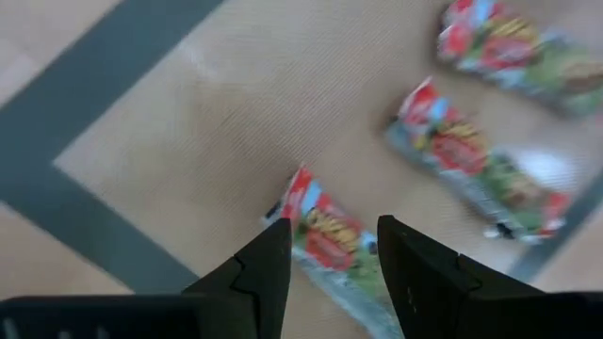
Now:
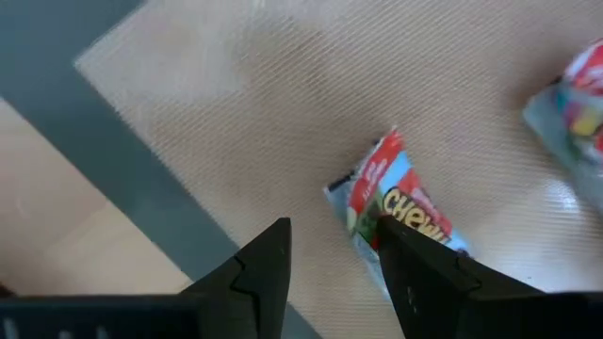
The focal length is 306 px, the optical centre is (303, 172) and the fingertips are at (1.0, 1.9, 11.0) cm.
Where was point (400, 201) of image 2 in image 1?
[319, 217]
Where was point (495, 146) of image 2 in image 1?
[376, 165]
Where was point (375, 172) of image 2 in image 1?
[296, 199]
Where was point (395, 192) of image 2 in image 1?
[314, 211]
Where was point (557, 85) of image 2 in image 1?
[397, 121]
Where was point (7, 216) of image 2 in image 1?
out of view
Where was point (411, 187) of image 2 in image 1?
[325, 205]
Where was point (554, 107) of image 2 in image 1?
[398, 133]
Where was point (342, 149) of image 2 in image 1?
[268, 187]
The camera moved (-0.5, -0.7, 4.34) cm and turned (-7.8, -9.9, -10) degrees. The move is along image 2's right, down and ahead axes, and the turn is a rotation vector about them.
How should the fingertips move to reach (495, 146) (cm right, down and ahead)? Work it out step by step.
Match in image 1: (376, 165)
Lens distortion: small
Corrected for the turn = (376, 165) rotated by (7.8, 9.9, 10) degrees = (440, 140)
Parallax in x = 440 - 495 = -55 px
Pixels from centre = 440 - 303 = 137 px
Depth = (focal length * move right - pixels from centre * move ahead) / parallax = (306 * (-0.5) - 137 * 4.34) / (-55) = (-153 - 594.58) / (-55) = -747.58 / (-55) = 13.6 cm
Right of the camera = (x - centre x) * depth / focal length = (495 - 303) * 13.6 / 306 = 8.5 cm
Down from the camera = (y - centre y) * depth / focal length = (146 - 172) * 13.6 / 306 = -1.2 cm
From the fingertips = (right, down, depth) - fingertips = (8.5, -1.2, 13.6) - (1.0, 1.9, 11.0) = (7.5, -3.1, 2.6) cm
Would closing now pinch that exact spot? no
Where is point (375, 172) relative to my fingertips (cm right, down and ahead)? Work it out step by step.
Match in image 1: (296, 199)
Lens distortion: small
Corrected for the turn = (296, 199) rotated by (7.8, 9.9, 10) degrees = (348, 160)
Parallax in x = 348 - 375 = -27 px
Pixels from centre = 348 - 303 = 45 px
Depth = (focal length * move right - pixels from centre * move ahead) / parallax = (306 * (-0.5) - 45 * 4.34) / (-27) = (-153 - 195.3) / (-27) = -348.3 / (-27) = 12.9 cm
Right of the camera = (x - centre x) * depth / focal length = (375 - 303) * 12.9 / 306 = 3.0 cm
Down from the camera = (y - centre y) * depth / focal length = (172 - 172) * 12.9 / 306 = 0.0 cm
From the fingertips = (right, down, depth) - fingertips = (3.0, 0.0, 12.9) - (1.0, 1.9, 11.0) = (2.0, -1.9, 1.9) cm
Would closing now pinch that exact spot? no
